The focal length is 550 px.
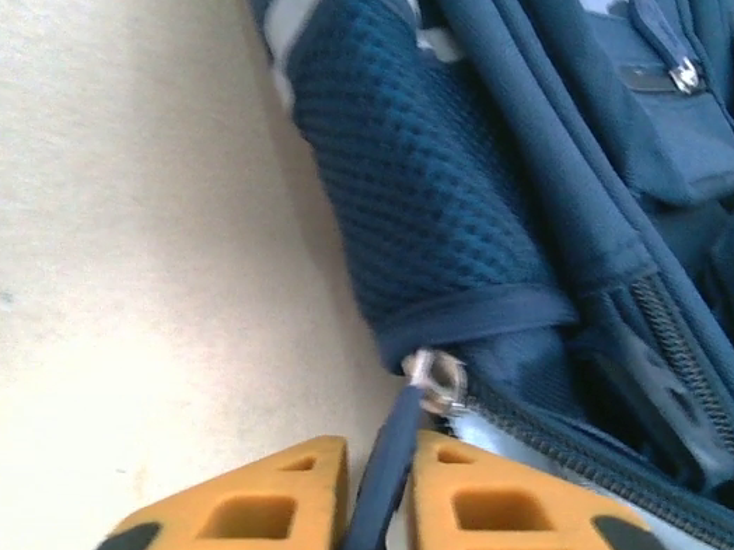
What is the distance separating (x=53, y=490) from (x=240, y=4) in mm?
139

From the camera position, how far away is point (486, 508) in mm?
74

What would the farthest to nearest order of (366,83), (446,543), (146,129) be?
(146,129), (366,83), (446,543)

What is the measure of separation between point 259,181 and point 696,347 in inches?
4.60

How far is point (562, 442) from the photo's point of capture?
0.09m

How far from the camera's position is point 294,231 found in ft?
0.54

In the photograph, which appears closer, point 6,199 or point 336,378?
point 6,199

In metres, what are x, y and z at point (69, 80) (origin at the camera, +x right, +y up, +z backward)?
(-0.074, 0.048, -0.132)

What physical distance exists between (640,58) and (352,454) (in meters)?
0.16

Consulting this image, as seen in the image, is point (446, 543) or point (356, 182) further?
point (356, 182)

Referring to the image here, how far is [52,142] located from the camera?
129 mm

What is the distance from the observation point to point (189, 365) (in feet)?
0.47

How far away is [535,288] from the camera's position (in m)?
0.10

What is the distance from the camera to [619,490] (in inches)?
3.49

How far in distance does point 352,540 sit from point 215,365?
0.09 m

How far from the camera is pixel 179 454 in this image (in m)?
0.14

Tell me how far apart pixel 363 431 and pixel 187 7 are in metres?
0.14

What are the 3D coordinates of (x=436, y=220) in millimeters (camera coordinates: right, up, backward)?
(12, 10, -96)

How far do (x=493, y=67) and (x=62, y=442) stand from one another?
0.13 meters

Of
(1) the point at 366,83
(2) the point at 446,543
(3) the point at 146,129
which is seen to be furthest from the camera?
(3) the point at 146,129

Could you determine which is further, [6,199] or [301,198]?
[301,198]

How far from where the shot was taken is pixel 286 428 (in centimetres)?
15.5

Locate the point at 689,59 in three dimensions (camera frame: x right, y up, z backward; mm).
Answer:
(117, 78, -194)
